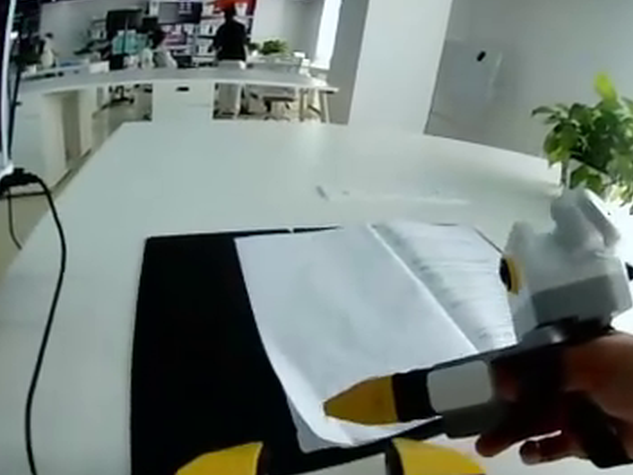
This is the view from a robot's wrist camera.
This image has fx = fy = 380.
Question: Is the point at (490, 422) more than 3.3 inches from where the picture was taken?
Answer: Yes

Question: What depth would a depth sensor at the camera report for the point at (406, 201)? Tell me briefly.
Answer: The point at (406, 201) sits 26 inches from the camera.

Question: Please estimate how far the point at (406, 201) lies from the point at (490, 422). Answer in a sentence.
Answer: Measured point to point, the point at (406, 201) and the point at (490, 422) are 20 inches apart.

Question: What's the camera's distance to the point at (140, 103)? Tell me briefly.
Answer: The point at (140, 103) is at a depth of 186 inches.

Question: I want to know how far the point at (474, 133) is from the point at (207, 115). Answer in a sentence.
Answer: The distance from the point at (474, 133) to the point at (207, 115) is 95 inches.

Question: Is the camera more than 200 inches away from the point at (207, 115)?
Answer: No

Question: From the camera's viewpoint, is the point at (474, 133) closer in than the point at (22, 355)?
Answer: No

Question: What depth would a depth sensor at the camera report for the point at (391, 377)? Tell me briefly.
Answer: The camera depth at the point at (391, 377) is 7 inches.

